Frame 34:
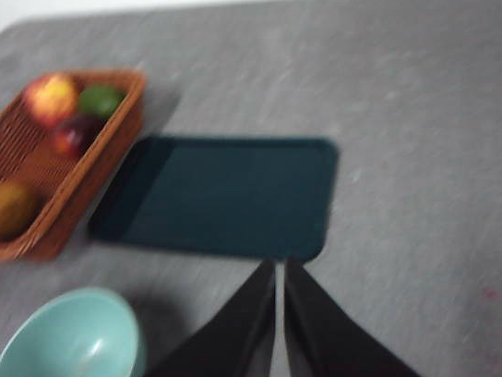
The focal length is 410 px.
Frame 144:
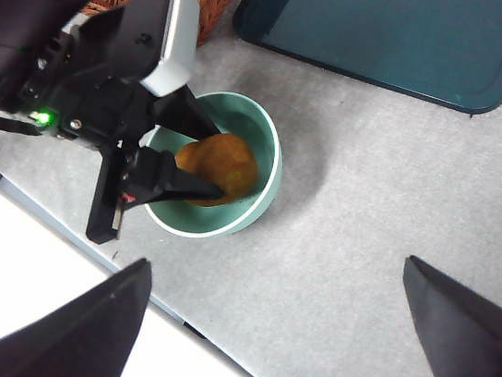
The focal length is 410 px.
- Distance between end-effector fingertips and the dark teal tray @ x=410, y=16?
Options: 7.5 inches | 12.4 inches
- 12.4 inches
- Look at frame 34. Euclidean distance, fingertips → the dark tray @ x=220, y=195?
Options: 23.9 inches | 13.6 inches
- 13.6 inches
